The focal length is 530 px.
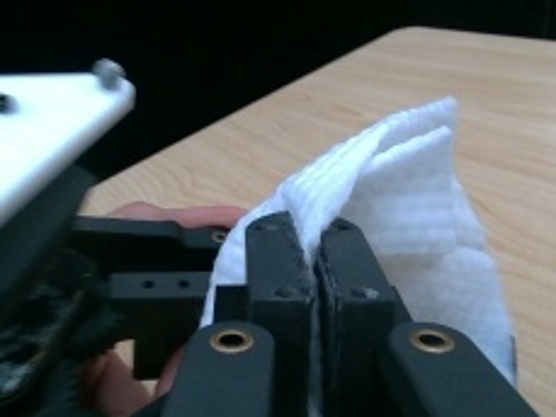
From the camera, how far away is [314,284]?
0.293ft

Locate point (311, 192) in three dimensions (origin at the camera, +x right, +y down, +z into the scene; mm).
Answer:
(7, -3, 105)

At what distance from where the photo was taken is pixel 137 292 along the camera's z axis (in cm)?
14.4

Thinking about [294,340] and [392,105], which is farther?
[392,105]

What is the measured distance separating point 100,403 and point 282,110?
40.0 centimetres

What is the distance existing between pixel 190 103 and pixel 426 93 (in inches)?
24.63

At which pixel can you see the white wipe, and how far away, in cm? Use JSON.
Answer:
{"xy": [404, 190], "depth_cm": 11.8}

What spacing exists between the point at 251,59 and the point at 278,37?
0.275 feet

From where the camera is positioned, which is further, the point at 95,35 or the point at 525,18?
the point at 525,18

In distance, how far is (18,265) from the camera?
99 mm

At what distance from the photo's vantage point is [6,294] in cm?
9.6

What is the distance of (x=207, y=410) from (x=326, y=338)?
0.03 meters

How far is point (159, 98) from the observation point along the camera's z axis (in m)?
0.98

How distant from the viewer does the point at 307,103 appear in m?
0.53

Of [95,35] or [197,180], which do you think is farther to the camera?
[95,35]

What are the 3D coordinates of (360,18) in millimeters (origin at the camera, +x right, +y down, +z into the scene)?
(193, -450, 1268)

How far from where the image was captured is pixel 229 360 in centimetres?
6.6

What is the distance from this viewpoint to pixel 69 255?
14.2 centimetres
